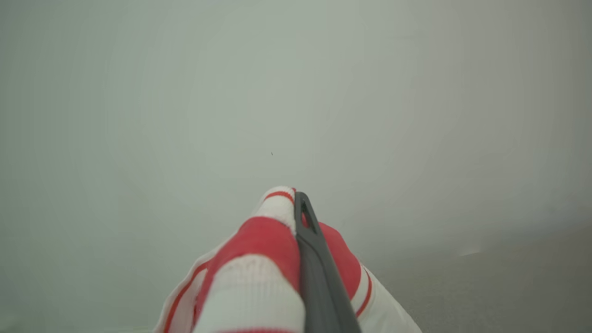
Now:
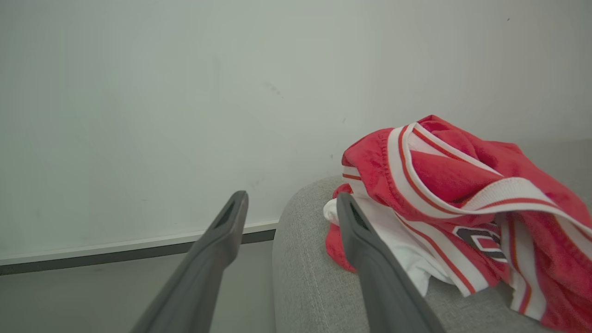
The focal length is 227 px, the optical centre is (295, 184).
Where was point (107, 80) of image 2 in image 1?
[196, 213]
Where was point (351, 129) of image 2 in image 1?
[368, 229]
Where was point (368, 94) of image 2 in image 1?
[377, 203]
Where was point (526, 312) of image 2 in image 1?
out of view
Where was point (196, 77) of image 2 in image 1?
[252, 206]
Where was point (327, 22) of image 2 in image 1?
[338, 164]
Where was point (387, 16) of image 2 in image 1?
[381, 153]
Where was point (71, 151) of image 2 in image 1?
[167, 258]
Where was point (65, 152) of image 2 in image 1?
[163, 260]
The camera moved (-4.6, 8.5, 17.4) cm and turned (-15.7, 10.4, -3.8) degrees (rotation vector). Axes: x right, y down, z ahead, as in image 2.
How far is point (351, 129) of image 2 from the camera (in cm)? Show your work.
Same point in image 1: (368, 229)
Lens distortion: small
Without the rotation = (368, 229) rotated by (15.7, -10.4, 3.8) degrees = (323, 169)
Shift in y = 169 − 129 = 40 px
Pixels from centre = 169 − 184 = -15 px
Depth = (focal length × move down − pixels from centre × move ahead) / shift = (227 × 8.5 − (-15) × 17.4) / 40 = (1929.5 − (-261)) / 40 = 2190.5 / 40 = 54.8 cm
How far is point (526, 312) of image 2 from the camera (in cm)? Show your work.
Same point in image 1: out of view, so can't triangulate
Depth ≈ 13.2 cm
